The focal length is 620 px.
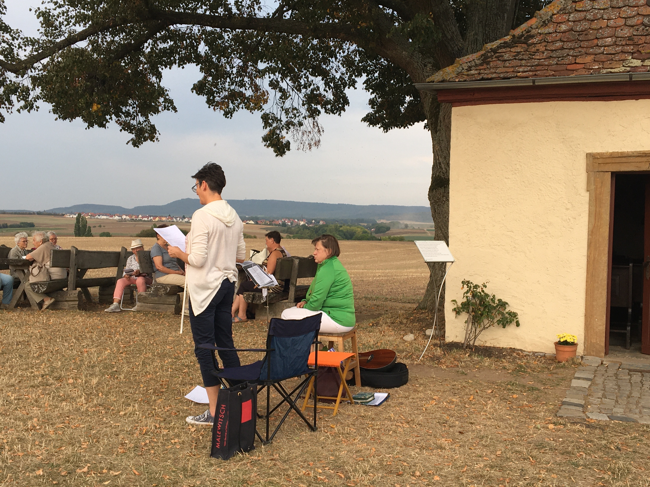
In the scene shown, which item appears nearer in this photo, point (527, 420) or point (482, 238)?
point (527, 420)

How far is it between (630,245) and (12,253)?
38.3ft

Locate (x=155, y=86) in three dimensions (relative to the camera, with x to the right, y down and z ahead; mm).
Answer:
(-3600, -3327, 13055)

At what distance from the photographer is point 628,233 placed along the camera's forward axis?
11031mm

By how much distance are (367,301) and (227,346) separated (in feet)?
29.3

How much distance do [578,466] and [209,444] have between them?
268 centimetres

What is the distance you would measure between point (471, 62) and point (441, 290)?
3.59 metres

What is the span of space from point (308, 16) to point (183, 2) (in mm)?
3281

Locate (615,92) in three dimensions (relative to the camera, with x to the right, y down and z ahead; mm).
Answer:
(3500, -1820, 7418)

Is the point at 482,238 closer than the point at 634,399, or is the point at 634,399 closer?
the point at 634,399

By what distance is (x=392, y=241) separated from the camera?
47656 millimetres

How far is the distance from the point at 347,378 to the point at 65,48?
8.87 metres

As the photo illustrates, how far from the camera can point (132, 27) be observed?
479 inches

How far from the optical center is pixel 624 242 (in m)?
11.0

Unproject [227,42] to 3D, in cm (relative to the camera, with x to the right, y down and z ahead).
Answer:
(-209, -433, 1327)

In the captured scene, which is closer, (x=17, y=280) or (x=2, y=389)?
(x=2, y=389)

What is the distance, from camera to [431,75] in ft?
33.0

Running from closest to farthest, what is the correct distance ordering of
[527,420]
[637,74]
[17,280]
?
[527,420] < [637,74] < [17,280]

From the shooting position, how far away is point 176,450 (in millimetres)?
4535

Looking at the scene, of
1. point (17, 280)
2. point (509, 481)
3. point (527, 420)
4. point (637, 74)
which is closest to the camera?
point (509, 481)

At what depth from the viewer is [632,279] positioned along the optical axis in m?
8.88

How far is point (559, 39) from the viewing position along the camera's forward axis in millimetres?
7930

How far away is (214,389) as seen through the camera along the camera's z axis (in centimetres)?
491
